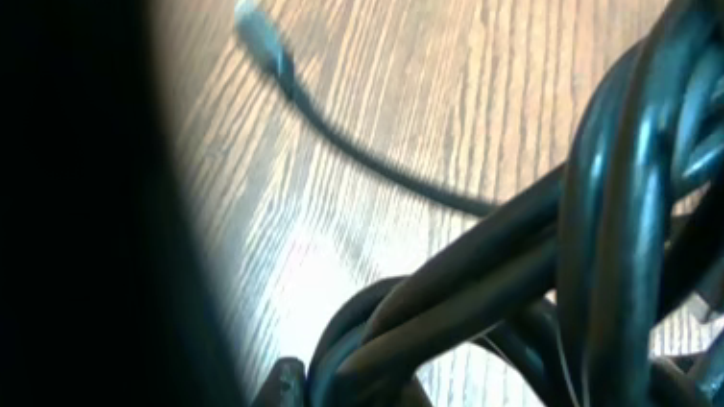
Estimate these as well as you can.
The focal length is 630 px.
[request] Give an estimate of the distance between the surface at (250,158) and the surface at (354,267).
[reply] 9.6 cm
[request] how far away is the surface at (607,231) from the surface at (241,18)
[reply] 39.9 cm
[request] What distance separates the surface at (607,231) from the camera?
[reply] 7.1 cm
[request] the surface at (354,267) further from lens than the surface at (241,18)
[reply] no
